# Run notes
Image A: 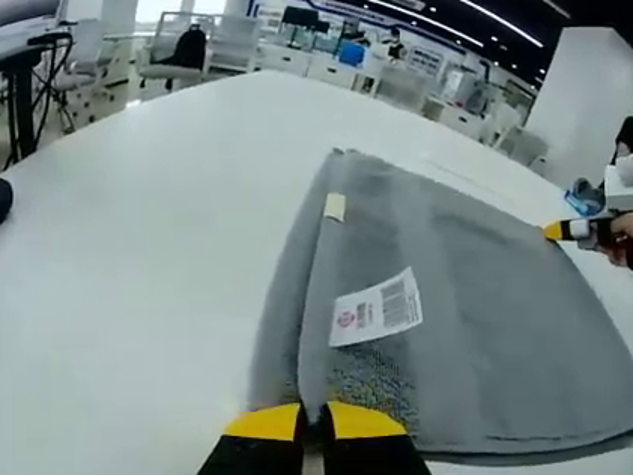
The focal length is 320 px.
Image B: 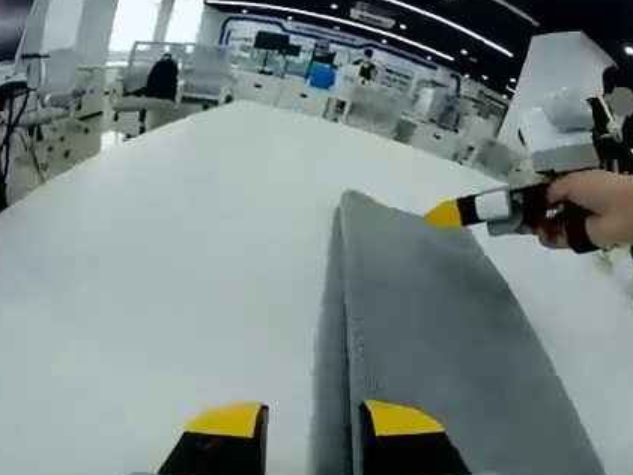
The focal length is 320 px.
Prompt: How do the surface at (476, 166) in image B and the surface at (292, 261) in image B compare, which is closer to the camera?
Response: surface at (292, 261) in image B

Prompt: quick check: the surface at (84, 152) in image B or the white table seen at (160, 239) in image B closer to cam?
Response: white table seen at (160, 239) in image B

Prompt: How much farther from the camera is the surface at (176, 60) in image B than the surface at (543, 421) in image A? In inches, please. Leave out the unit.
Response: 84.6

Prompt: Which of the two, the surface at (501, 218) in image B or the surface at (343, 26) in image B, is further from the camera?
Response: surface at (343, 26) in image B

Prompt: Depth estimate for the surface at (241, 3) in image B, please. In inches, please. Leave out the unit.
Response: 210.2

